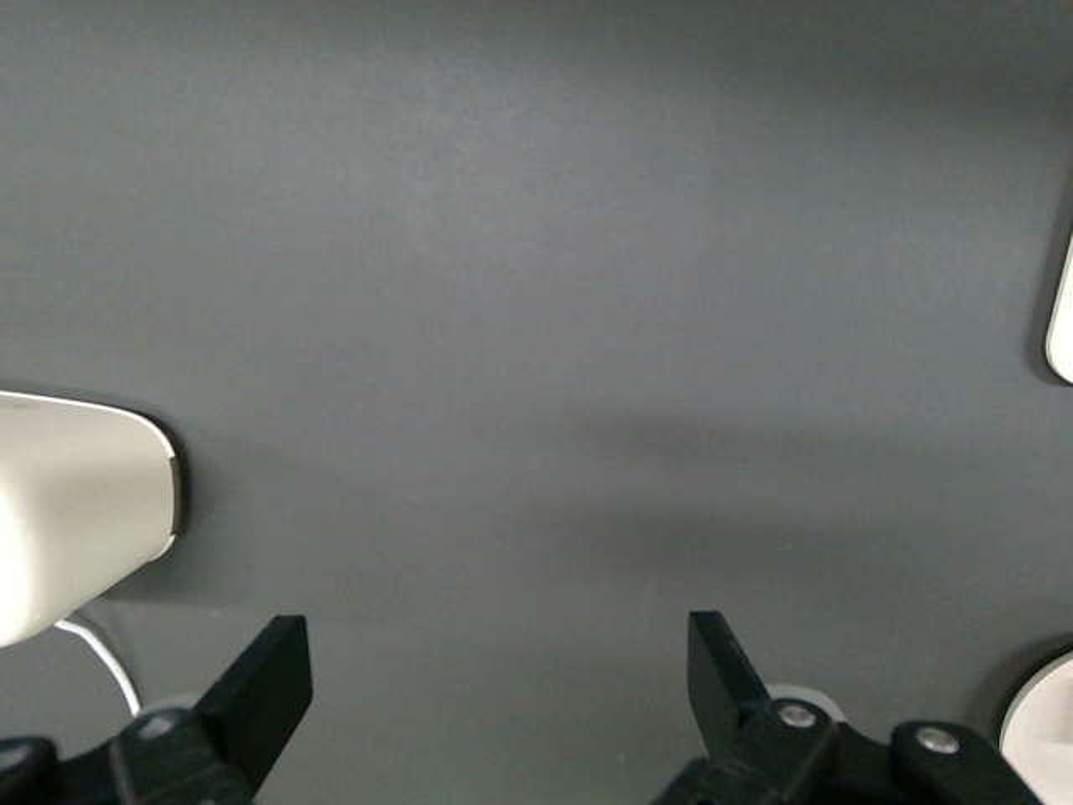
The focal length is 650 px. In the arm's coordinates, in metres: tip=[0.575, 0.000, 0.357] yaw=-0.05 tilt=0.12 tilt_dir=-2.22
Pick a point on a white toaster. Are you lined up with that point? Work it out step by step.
White toaster: pixel (69, 530)
Where the gripper would land: (559, 403)
Error right in the image ≈ -0.318 m
Error up in the image ≈ -0.058 m
Image right, in the arm's axes = (cos(yaw), sin(yaw)) = (cos(-0.05), sin(-0.05)) = (0.999, -0.050)
Image up, in the arm's axes = (-sin(yaw), cos(yaw)) = (0.050, 0.999)
Move = error right × image right + error up × image up = -0.318 × (0.999, -0.050) + (-0.058) × (0.050, 0.999) = (-0.321, -0.042) m
New position = tip + move = (0.575, 0.000) + (-0.321, -0.042) = (0.254, -0.042) m
Length of the move = √((-0.321)² + (-0.042)²) = 0.324 m
Lined up (within 0.02 m)? 0.324 ≥ 0.02, so no
